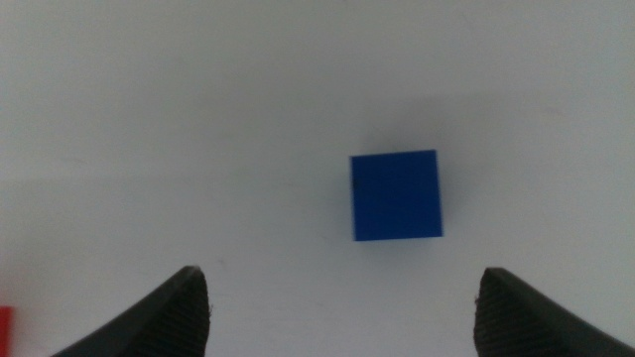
Say the depth of the point at (189, 152). Answer in a sentence.
The range from the camera to the point at (189, 152) is 0.333 meters.
Give the 3D distance separating the point at (416, 300) and the point at (545, 20). Reply in plain English.
Straight-line distance, the point at (416, 300) to the point at (545, 20): 0.211 meters.
What's the distance to the point at (222, 258) from the camera position? Answer in a sentence.
The image puts the point at (222, 258) at a depth of 0.316 meters.
distance from camera to the point at (506, 27)? Answer in a sentence.
Measured from the camera, the point at (506, 27) is 0.313 meters away.
What is the depth value of the point at (28, 330)? Answer in a sentence.
The distance from the camera to the point at (28, 330) is 0.327 meters.
